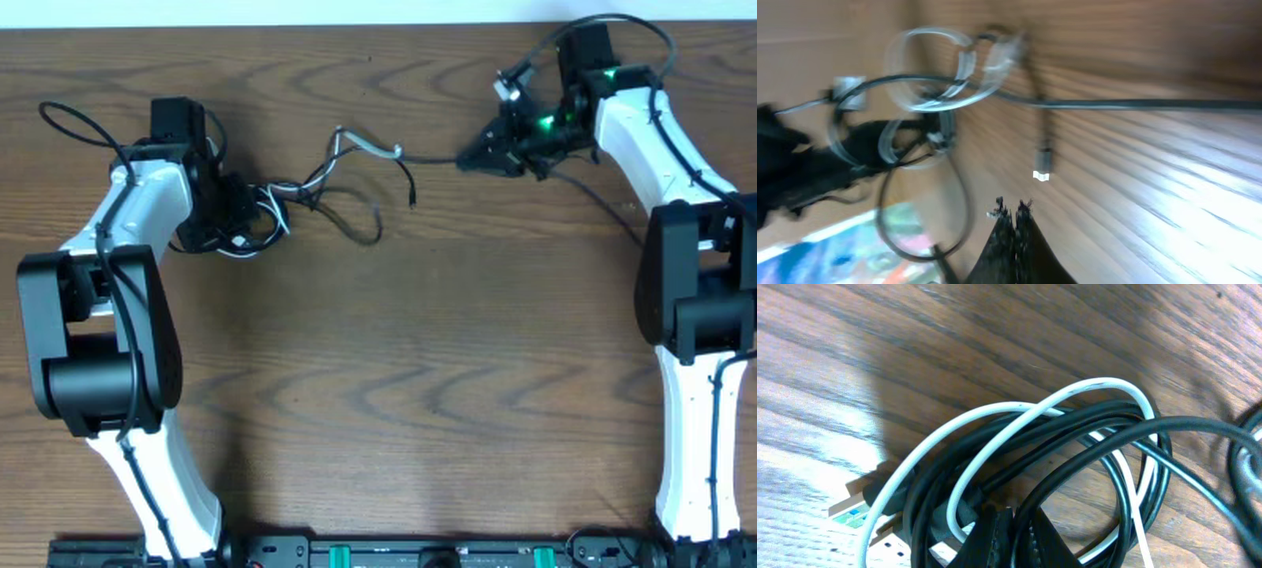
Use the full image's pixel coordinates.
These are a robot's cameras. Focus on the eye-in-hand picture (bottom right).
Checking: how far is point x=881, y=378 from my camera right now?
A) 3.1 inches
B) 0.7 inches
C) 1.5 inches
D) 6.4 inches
A) 3.1 inches
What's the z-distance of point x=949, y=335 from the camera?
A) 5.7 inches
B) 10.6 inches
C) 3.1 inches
C) 3.1 inches
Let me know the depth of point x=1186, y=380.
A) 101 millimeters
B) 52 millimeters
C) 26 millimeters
A) 101 millimeters
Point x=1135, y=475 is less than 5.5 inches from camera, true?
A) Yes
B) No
A) Yes
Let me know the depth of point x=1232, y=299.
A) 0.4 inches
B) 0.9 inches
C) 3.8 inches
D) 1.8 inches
C) 3.8 inches
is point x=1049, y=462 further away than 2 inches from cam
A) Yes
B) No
A) Yes
